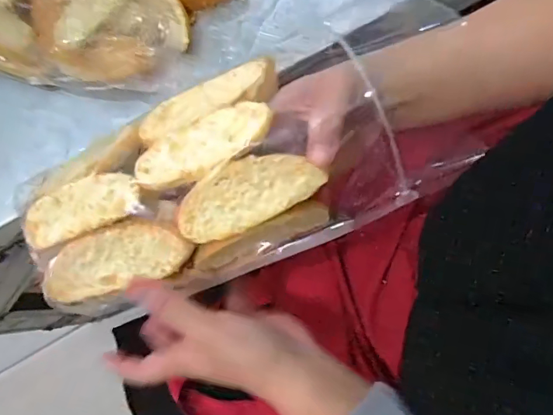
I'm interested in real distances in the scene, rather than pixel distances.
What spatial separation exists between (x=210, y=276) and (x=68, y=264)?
8.9cm

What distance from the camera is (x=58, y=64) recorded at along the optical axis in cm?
37.5

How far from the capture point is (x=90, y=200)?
0.28 meters

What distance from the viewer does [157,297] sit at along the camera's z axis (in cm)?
25.2

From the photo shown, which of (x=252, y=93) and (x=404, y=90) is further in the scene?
(x=404, y=90)

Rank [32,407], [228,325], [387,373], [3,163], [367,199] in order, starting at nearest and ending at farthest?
[228,325] < [367,199] < [387,373] < [3,163] < [32,407]

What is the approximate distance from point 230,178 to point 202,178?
0.02 meters

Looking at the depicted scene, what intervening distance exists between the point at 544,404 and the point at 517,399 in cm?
1.3

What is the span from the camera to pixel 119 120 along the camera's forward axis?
1.277 feet

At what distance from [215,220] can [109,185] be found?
7.1 centimetres

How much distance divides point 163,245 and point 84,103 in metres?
0.18

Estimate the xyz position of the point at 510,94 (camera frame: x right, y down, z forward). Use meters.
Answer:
(0.156, -0.075, 0.306)

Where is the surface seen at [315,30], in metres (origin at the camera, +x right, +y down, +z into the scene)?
(0.034, -0.155, 0.401)

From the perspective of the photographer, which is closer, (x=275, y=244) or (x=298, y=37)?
(x=275, y=244)

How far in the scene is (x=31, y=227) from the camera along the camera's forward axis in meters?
0.29

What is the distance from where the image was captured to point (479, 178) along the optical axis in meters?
0.31

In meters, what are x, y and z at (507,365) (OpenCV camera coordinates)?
(0.136, 0.093, 0.267)

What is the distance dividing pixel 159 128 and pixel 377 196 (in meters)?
0.15

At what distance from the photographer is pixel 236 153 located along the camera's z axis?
264 millimetres

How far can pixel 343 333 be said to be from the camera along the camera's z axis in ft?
1.22

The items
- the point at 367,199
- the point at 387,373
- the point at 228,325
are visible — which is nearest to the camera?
the point at 228,325

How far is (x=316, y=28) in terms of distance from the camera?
0.40 m

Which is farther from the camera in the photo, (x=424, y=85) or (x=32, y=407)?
(x=32, y=407)
